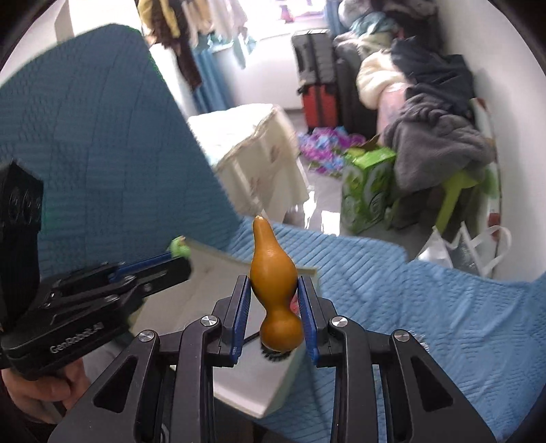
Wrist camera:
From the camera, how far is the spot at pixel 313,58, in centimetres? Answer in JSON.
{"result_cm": 99.9}
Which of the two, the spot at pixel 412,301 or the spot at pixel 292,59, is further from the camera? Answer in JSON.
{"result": "spot at pixel 292,59"}
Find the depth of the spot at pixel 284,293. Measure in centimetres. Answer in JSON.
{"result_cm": 11.6}
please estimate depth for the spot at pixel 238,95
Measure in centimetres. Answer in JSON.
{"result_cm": 202.6}
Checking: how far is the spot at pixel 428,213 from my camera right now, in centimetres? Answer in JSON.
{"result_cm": 80.5}
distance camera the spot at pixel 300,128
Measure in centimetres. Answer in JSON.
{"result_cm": 167.9}
